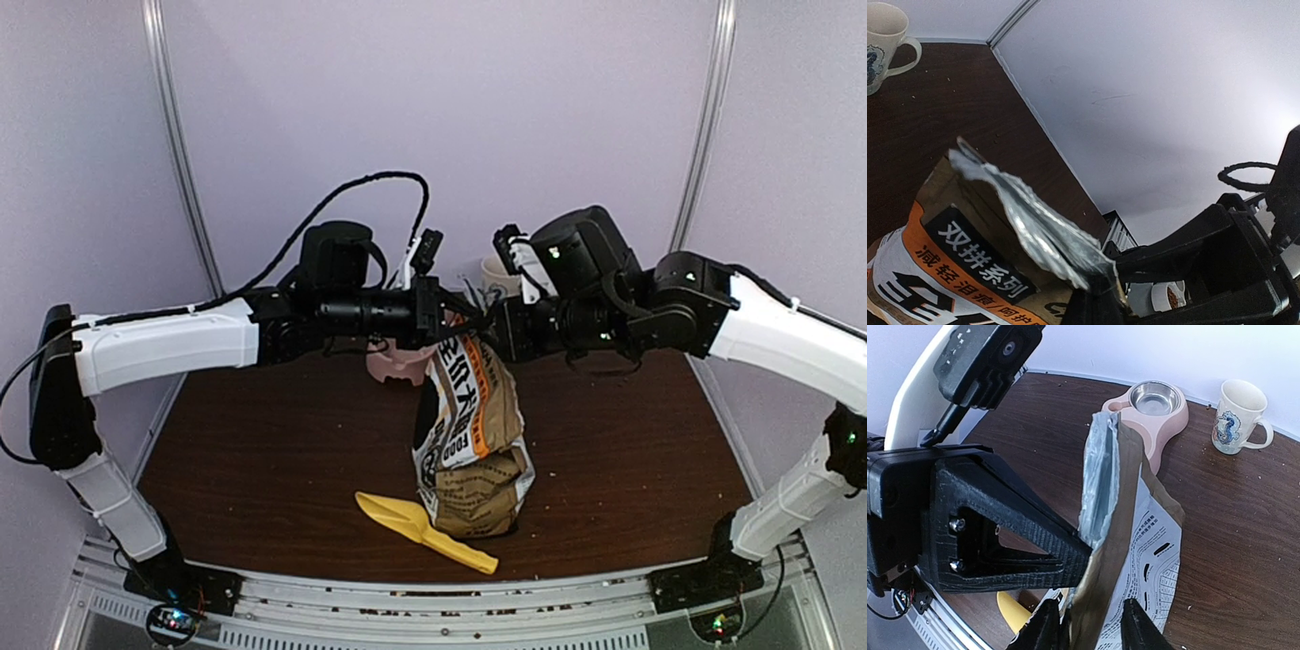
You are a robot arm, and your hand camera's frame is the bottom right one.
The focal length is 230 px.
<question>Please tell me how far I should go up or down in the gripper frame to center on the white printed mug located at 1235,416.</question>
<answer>65 millimetres up.</answer>
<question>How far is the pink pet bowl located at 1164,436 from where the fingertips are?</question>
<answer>About 427 millimetres.</answer>
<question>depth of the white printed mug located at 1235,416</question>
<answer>About 334 millimetres.</answer>
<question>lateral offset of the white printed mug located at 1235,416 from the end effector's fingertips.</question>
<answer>260 millimetres to the right.</answer>
